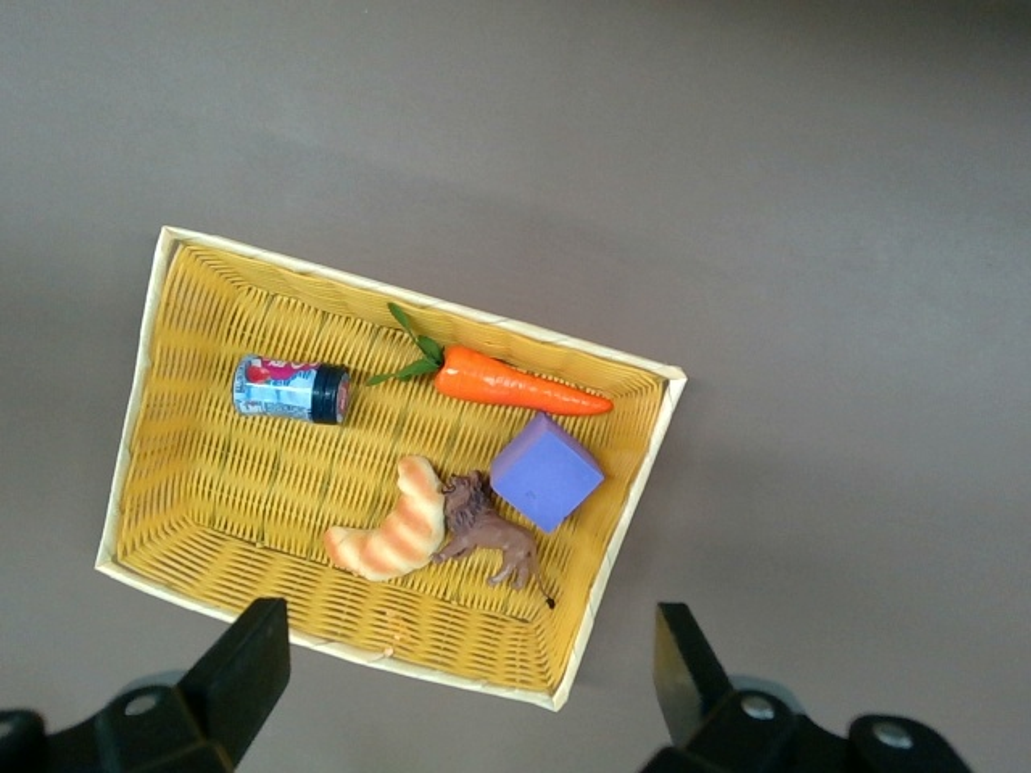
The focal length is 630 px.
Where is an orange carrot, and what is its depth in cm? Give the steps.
Pixel: (474, 377)
Edges: (423, 355), (611, 406)
Size in the image = √((611 - 423)² + (406 - 355)²) = 195 px
True size ≈ 15.4 cm
Depth = focal length × true size / size in the image = 630 × 15.4 / 195 = 49.8 cm
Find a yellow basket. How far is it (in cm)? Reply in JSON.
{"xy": [227, 498], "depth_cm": 52.8}
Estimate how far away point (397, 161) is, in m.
0.491
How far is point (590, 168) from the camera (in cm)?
49.1
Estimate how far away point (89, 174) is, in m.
0.493
